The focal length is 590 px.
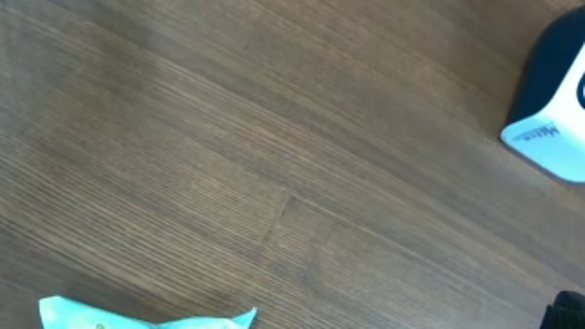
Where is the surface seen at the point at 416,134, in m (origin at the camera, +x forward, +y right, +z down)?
(0.439, 0.090, -0.023)

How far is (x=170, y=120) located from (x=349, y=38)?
0.146 meters

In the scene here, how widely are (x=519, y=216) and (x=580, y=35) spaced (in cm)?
14.2

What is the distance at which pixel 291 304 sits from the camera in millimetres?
390

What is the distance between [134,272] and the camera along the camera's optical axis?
354 mm

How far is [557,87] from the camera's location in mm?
419

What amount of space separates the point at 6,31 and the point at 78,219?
0.398ft

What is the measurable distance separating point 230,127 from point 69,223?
0.117 meters

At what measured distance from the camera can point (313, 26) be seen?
1.365 feet

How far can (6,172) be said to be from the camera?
1.086 ft

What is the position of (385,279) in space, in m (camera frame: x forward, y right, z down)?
(0.418, 0.063, 0.078)

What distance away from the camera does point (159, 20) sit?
14.73 inches

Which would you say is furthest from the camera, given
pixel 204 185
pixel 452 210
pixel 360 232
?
pixel 452 210

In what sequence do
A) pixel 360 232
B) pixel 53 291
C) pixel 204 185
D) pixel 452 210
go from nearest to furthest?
pixel 53 291 < pixel 204 185 < pixel 360 232 < pixel 452 210

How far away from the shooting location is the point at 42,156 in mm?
340

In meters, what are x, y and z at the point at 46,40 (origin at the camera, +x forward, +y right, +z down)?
(0.346, -0.151, -0.076)

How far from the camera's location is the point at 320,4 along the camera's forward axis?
0.420m

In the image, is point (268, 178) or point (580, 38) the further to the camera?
point (580, 38)

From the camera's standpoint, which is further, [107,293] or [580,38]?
[580,38]

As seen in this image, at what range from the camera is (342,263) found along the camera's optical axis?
1.333 ft

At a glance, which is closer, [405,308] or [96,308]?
[96,308]

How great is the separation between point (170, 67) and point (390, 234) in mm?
191

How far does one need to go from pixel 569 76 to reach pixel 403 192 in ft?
0.456
